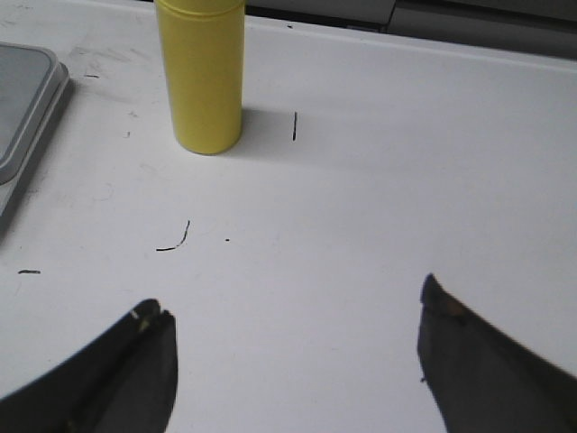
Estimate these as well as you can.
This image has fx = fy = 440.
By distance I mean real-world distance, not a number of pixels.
The point at (308, 143) and the point at (206, 376) sit about 23 cm from each other.
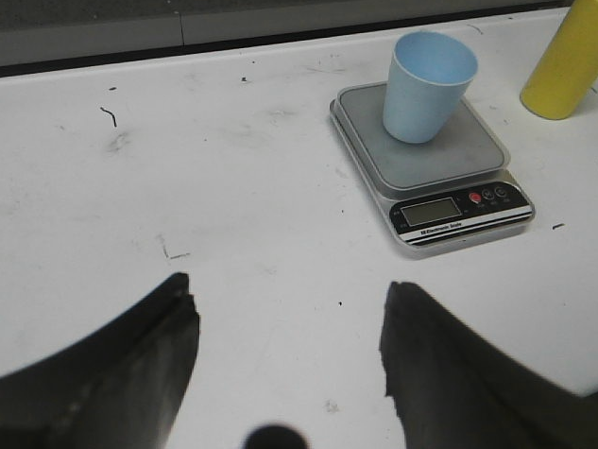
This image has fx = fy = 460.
The point at (294, 122) and the point at (232, 374) sit about 28 cm from each other.
